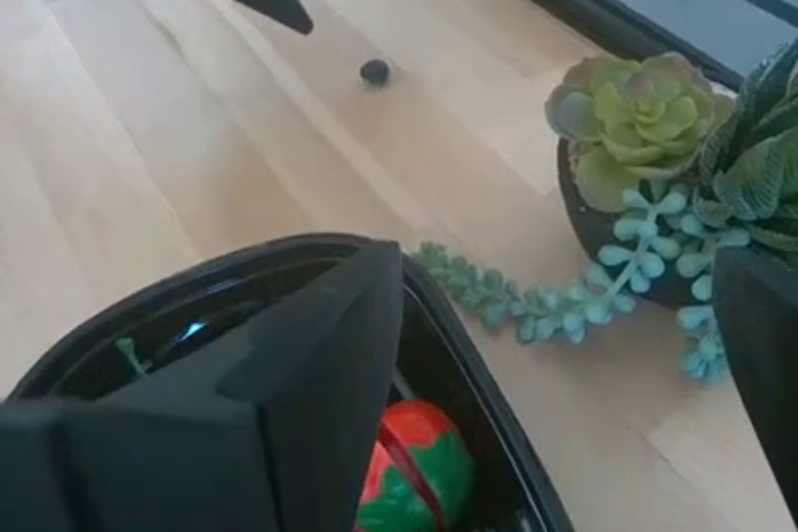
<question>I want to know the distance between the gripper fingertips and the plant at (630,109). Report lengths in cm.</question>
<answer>around 14.5 centimetres</answer>
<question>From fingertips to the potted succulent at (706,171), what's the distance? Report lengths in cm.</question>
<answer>around 12.6 centimetres</answer>
